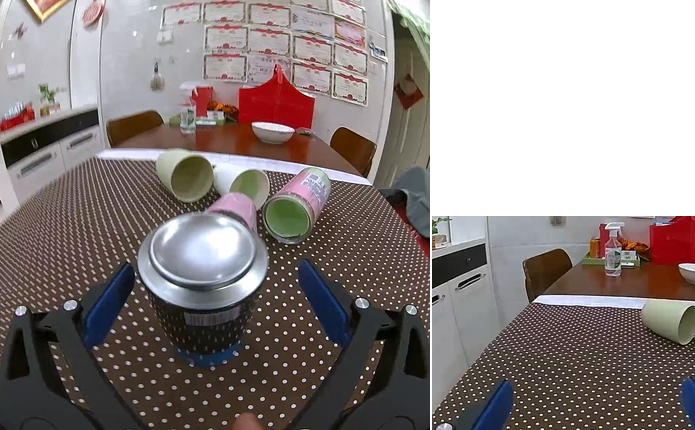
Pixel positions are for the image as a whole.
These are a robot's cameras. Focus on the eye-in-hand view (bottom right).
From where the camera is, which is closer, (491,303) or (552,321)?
(552,321)

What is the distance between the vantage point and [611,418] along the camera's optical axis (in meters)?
0.279

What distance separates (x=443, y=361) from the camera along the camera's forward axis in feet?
4.018

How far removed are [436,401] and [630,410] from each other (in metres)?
1.228

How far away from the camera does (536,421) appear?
285mm

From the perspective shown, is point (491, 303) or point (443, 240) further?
point (491, 303)

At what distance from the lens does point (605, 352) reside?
0.422 metres

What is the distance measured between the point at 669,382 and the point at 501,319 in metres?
1.634

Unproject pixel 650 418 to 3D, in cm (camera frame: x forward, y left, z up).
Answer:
(27.1, -10.8, -12.4)

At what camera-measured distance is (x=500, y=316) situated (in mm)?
1803

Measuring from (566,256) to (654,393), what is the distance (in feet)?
3.417

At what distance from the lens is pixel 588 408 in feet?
0.989

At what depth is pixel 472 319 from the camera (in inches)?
58.91

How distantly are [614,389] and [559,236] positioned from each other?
4.202 ft

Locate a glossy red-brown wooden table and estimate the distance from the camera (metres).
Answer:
(652, 285), 0.791 metres

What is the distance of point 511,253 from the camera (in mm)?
1568

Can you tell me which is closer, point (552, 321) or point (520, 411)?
point (520, 411)

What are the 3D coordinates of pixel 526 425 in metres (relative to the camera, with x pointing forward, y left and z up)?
(0.279, 0.050, -0.130)
